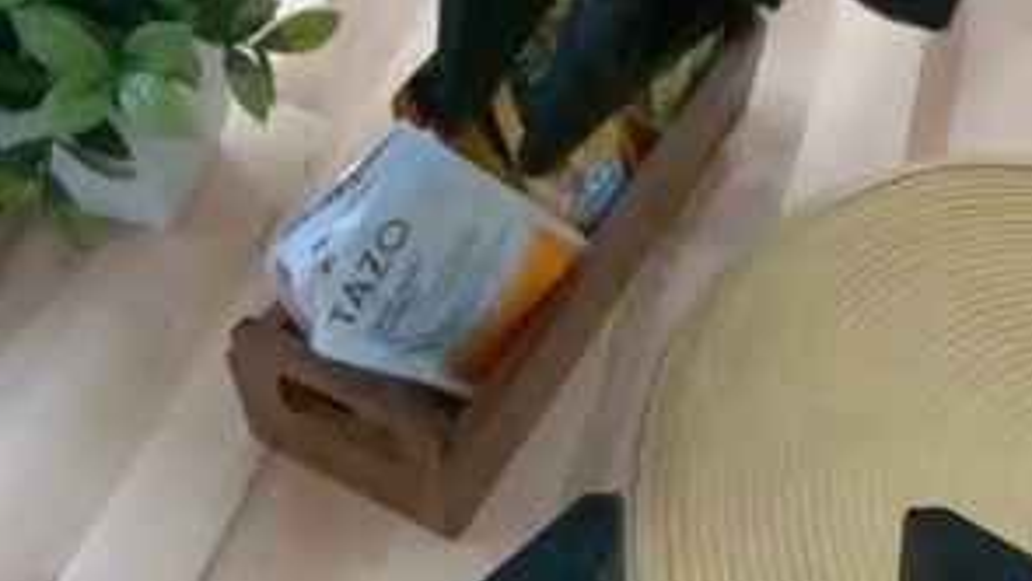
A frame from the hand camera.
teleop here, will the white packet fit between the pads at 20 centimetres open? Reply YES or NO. YES.
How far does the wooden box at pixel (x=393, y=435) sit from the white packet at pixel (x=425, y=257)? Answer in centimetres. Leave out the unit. 5.3
